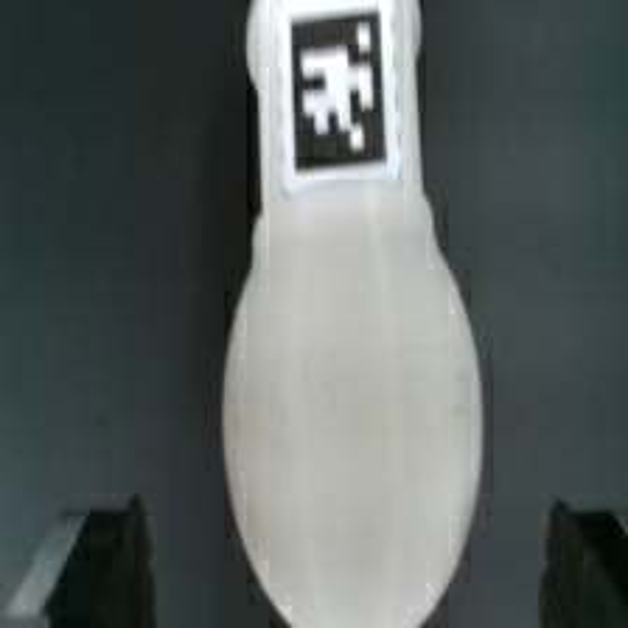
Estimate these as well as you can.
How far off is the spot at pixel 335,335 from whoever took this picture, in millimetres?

around 87 millimetres

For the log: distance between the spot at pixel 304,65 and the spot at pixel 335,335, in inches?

around 1.3 inches

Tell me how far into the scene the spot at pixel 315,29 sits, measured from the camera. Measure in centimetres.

around 9.6 centimetres

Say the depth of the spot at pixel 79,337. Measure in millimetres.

around 132 millimetres

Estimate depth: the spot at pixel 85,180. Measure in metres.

around 0.133 metres

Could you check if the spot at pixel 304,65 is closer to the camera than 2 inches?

no

